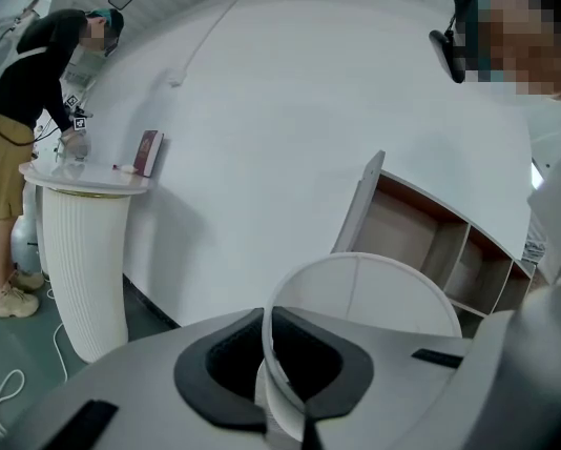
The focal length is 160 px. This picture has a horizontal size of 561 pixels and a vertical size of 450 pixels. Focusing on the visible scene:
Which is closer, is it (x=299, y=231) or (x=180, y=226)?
(x=299, y=231)

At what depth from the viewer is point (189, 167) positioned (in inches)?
23.94

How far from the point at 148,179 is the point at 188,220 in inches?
13.15

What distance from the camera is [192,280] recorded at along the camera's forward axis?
623 millimetres

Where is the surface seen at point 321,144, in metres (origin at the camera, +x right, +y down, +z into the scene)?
(0.142, -0.268, 0.501)

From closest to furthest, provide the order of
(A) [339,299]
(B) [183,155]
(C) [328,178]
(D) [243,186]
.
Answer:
(A) [339,299] < (C) [328,178] < (D) [243,186] < (B) [183,155]

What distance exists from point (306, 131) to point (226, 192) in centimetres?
36.2

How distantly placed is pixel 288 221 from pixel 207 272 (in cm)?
40.0

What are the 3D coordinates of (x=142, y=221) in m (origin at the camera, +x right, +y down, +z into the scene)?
(-0.755, -0.029, 0.686)

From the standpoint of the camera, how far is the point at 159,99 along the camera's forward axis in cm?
65.1

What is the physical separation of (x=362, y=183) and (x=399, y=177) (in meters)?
0.151

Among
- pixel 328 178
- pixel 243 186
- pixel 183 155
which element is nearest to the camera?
pixel 328 178

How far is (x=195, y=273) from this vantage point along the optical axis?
0.617 metres

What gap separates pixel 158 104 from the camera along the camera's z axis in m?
0.653

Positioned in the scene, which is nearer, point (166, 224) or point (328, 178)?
point (328, 178)

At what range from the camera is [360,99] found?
46.3 cm

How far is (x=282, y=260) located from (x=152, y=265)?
71.0 cm

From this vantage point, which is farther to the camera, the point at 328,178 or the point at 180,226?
the point at 180,226

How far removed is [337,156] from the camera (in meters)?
0.493

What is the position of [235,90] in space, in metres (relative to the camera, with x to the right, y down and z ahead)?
(-0.175, -0.580, 0.553)

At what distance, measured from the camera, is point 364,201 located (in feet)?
1.213

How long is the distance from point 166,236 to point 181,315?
0.424m

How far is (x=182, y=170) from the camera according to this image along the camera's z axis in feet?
2.022
